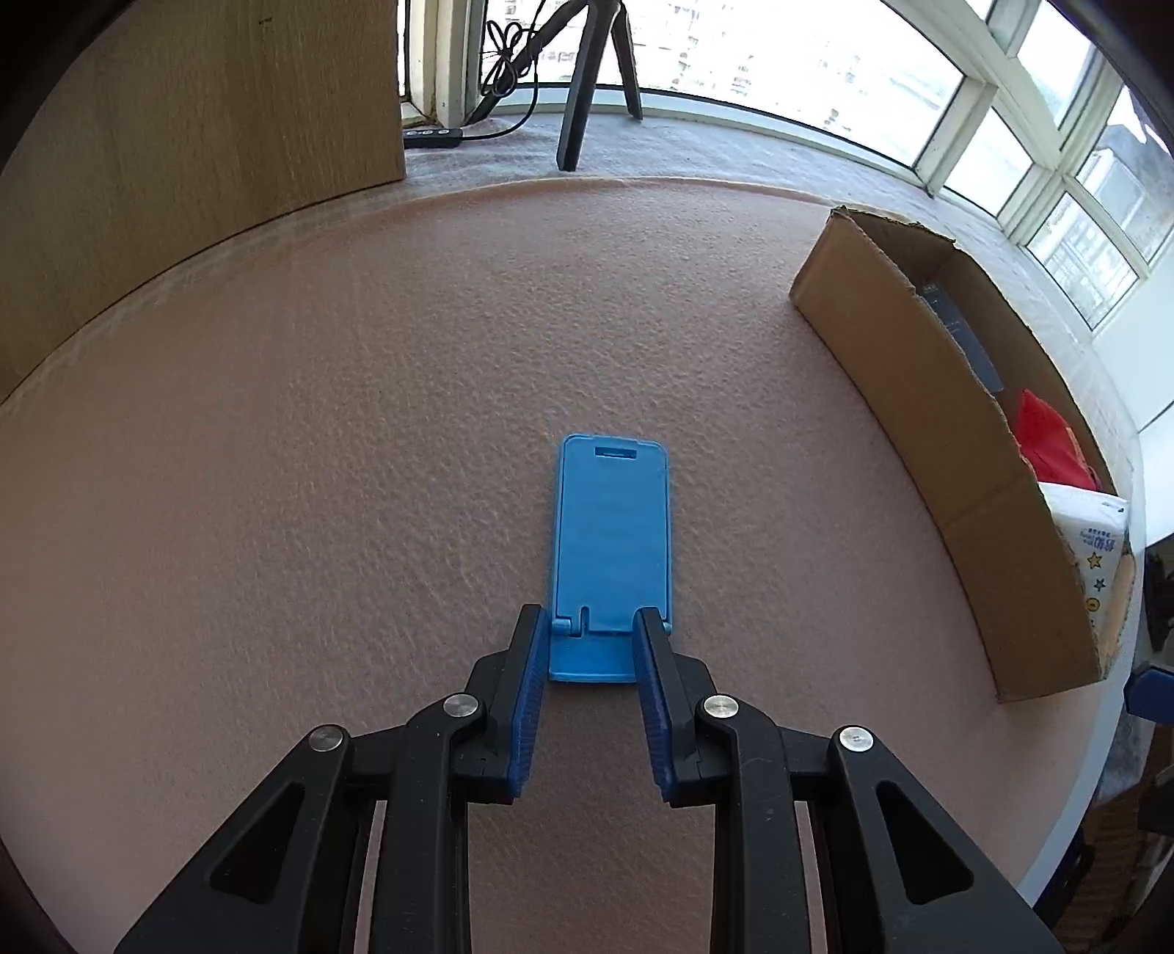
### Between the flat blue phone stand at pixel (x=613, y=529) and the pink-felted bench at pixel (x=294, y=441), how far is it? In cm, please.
11.9

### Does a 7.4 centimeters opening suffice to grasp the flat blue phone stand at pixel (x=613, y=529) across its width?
yep

